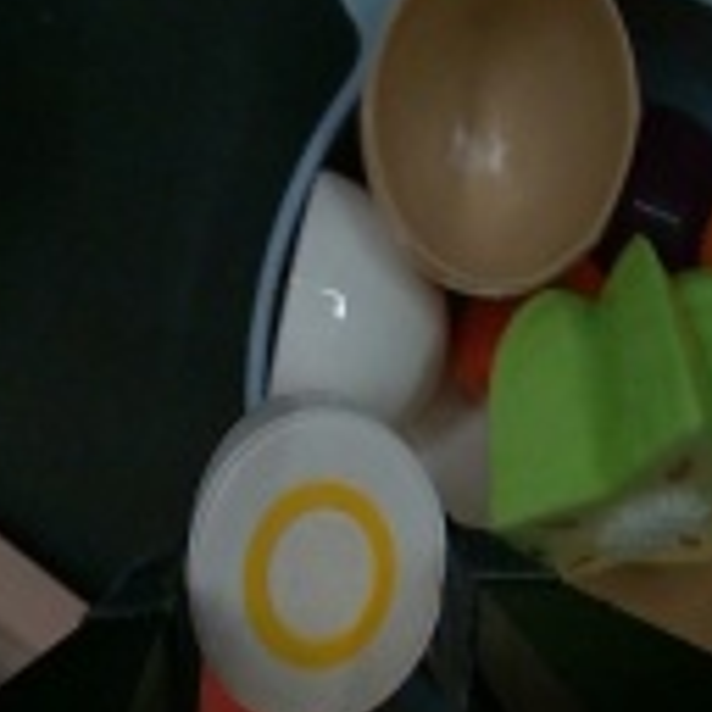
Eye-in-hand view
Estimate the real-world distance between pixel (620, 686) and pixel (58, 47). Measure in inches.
Approximately 7.3 in.
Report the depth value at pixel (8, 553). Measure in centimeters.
I'd estimate 20.8 cm.
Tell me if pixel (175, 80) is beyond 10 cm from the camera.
Yep.
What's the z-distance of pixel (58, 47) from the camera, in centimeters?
22.1 cm or so.
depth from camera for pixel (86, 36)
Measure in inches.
That's 8.7 in.
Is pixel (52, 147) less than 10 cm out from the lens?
Nope.
